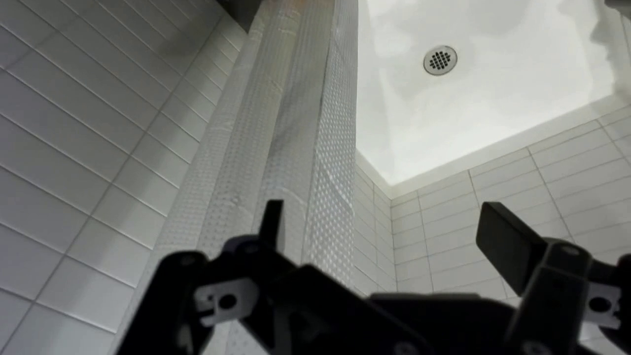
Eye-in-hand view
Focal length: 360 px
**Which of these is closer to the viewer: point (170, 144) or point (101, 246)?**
point (101, 246)

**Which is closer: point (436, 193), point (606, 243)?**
point (606, 243)

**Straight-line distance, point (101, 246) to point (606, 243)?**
114.1 cm

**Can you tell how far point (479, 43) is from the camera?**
89.4 cm

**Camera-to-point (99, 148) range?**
60.7 cm

